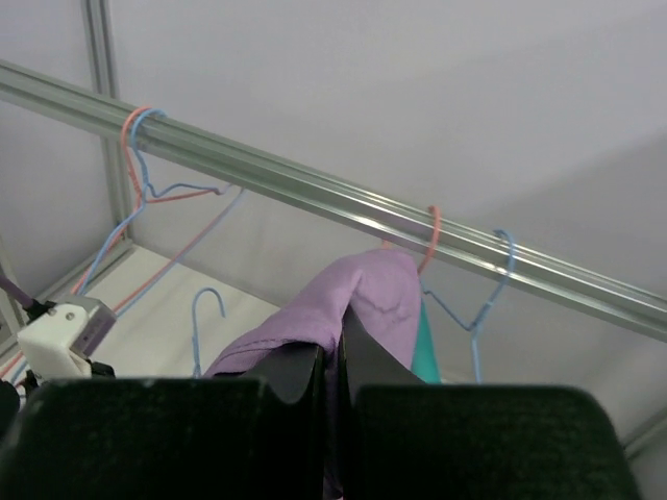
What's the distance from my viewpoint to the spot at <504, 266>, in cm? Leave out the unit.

34.1

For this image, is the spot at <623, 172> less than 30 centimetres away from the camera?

No.

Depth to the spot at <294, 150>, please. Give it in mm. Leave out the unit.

718

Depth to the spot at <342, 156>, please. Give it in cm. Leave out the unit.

69.5

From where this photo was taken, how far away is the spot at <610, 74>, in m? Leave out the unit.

0.511

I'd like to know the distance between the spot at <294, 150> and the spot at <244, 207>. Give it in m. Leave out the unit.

0.178

